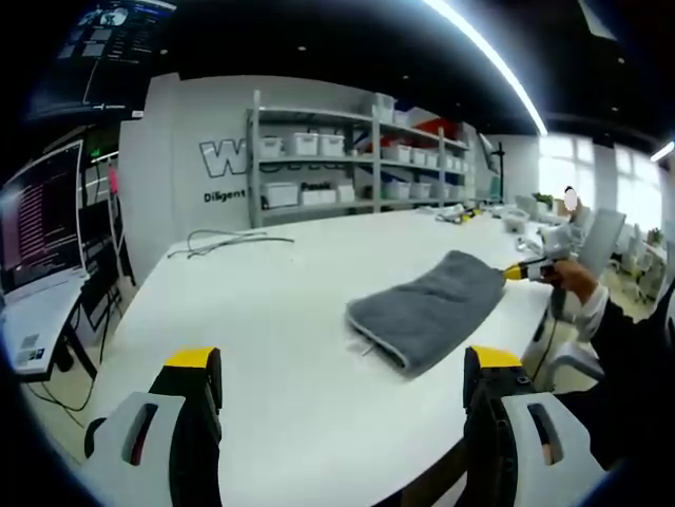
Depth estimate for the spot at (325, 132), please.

288.0 centimetres

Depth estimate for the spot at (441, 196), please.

366.0 centimetres

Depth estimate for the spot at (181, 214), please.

216.5 centimetres

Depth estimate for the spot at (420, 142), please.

368.1 centimetres

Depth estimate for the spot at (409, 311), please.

32.9 centimetres

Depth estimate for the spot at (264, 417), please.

18.4 centimetres

